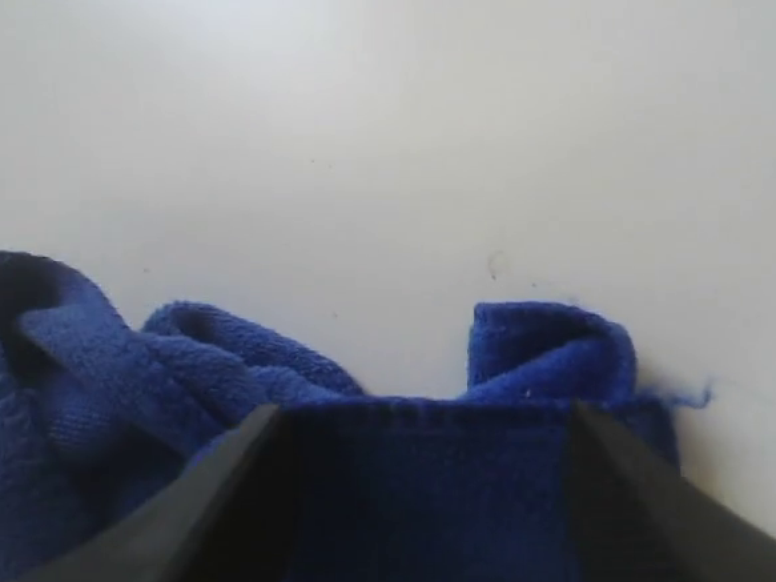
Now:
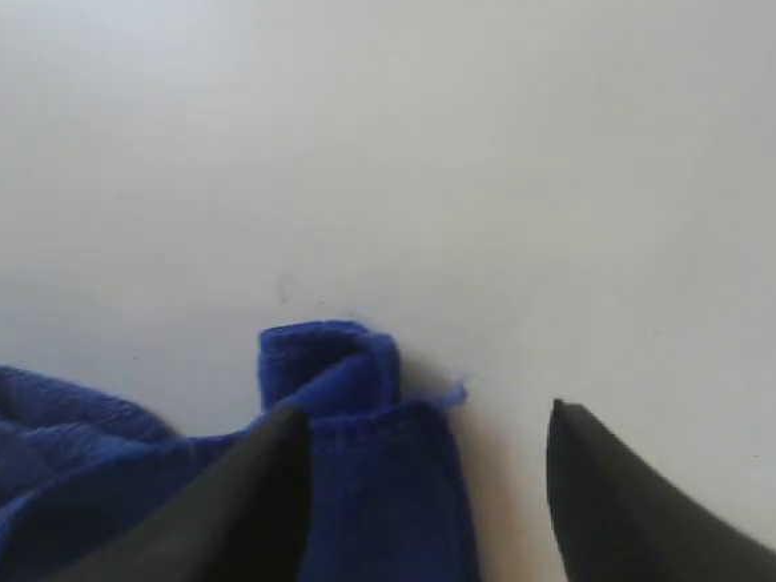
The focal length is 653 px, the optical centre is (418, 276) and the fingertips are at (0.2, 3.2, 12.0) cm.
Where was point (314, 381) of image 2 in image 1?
[536, 360]
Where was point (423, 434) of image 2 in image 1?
[653, 433]
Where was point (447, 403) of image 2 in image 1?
[681, 403]
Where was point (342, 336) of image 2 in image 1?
[573, 319]
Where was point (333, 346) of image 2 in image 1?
[562, 328]
